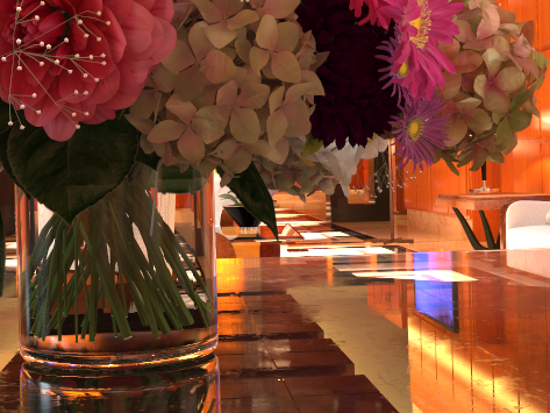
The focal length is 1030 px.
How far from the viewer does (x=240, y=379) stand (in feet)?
2.11

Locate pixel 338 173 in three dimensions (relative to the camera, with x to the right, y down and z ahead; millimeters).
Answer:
(44, -23, 714)

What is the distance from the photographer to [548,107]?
29.5 ft

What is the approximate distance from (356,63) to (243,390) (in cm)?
20

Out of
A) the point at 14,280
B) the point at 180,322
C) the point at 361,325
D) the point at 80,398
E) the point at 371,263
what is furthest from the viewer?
the point at 371,263

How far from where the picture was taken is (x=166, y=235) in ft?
2.24

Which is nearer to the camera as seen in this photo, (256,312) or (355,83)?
(355,83)

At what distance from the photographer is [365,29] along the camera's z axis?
0.60 m

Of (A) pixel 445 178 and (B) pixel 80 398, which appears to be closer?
(B) pixel 80 398

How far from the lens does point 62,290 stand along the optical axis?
0.67m

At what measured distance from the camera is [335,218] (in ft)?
53.6

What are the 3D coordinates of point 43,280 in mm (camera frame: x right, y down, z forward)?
(-154, 49, 682)

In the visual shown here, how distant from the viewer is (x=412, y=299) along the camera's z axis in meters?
1.01

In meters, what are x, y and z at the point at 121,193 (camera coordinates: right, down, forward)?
(-0.08, -0.01, 0.55)

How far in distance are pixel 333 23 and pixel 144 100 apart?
0.41 feet

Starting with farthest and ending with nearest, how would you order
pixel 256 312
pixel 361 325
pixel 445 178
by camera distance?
pixel 445 178 > pixel 256 312 > pixel 361 325

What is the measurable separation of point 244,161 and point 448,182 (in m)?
12.0

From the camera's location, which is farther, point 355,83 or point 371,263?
point 371,263

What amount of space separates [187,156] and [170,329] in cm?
17

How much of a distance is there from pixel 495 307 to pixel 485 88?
1.11ft

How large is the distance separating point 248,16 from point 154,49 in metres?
0.06

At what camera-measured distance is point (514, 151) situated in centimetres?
992

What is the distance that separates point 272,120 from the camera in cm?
55
